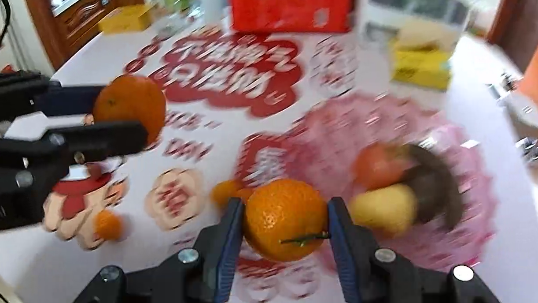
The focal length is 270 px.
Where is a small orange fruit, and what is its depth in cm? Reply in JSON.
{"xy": [285, 209], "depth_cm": 10.5}
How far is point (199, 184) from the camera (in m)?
0.349
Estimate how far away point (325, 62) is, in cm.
54.1
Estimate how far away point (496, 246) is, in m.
0.274
